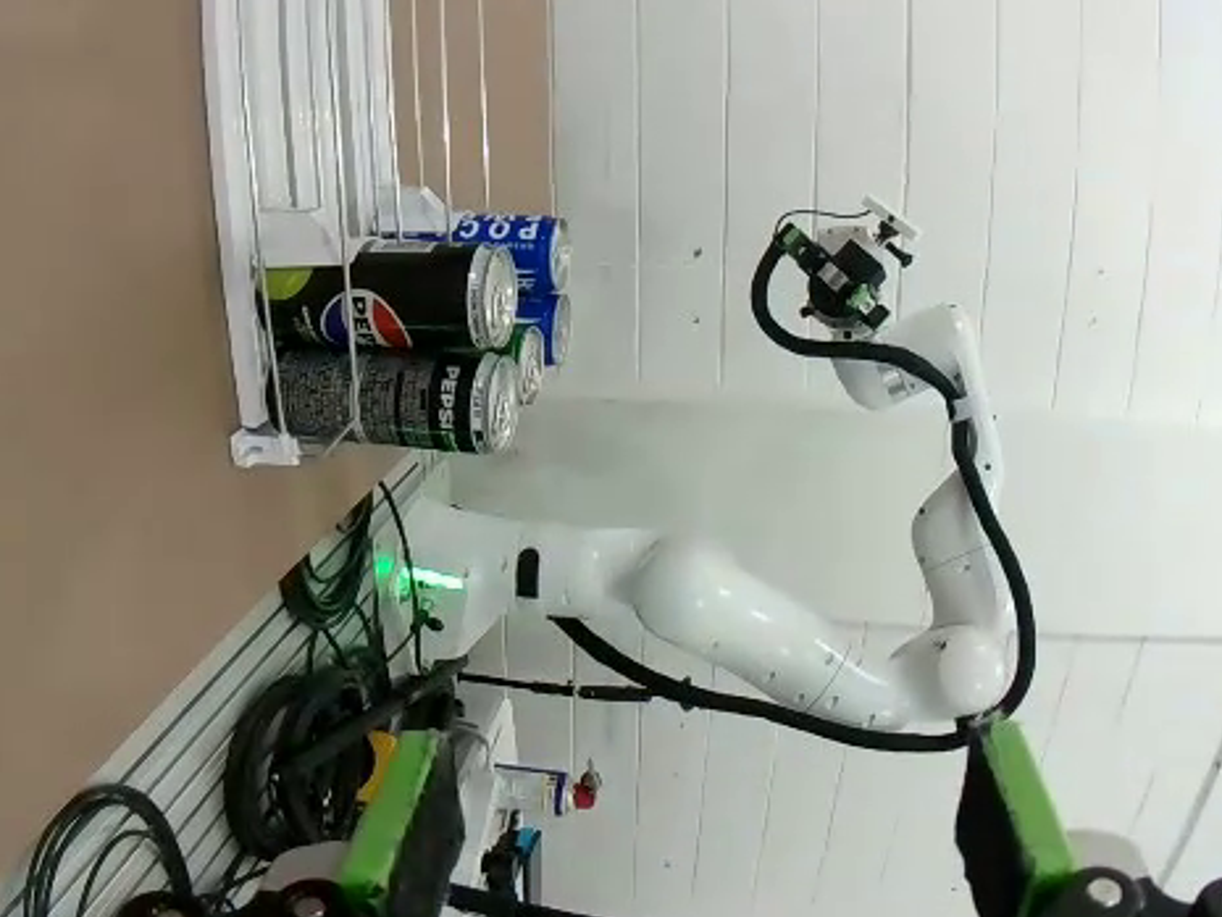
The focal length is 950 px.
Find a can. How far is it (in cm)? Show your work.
Pixel: (424, 292)
Edge pixels: (266, 294), (516, 294)
Size in pixels = 516 - 266 = 250 px
Actual size ≈ 13.5 cm
Distance = focal length · actual size / size in pixels = 950 · 13.5 / 250 = 51.3 cm
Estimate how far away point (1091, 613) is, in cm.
196.2
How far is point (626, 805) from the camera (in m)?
2.415
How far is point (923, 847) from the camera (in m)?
2.238
